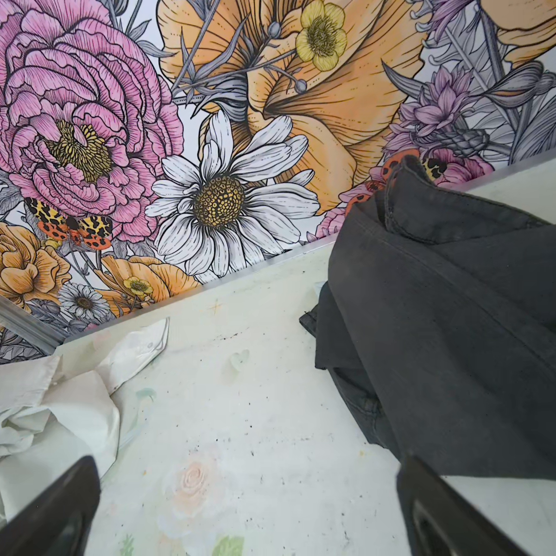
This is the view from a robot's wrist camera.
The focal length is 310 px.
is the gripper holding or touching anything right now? nothing that can be seen
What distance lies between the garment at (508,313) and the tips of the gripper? approximately 0.246 metres
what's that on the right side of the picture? it's a piece of dark grey or black fabric, folded and bunched up.
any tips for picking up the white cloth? pinch a raised fold of it and lift slowly so it doesn't slip out or drag.
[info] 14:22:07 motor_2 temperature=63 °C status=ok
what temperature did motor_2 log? motor_2 logged a temperature of 63 °C.
